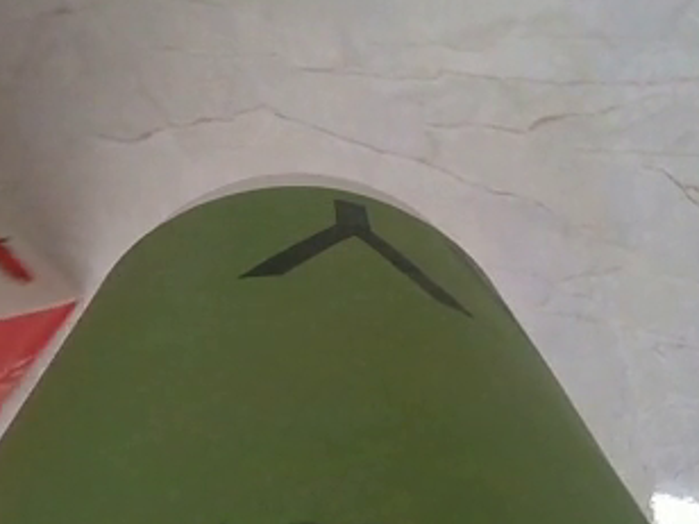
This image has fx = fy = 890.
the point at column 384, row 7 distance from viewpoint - 302 mm
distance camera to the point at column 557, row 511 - 68 mm
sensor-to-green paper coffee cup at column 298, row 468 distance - 64 mm
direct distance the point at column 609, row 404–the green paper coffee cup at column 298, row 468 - 264 mm
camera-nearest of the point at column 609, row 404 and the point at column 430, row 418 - the point at column 430, row 418
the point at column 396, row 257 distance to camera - 102 mm
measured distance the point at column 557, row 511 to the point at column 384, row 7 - 256 mm
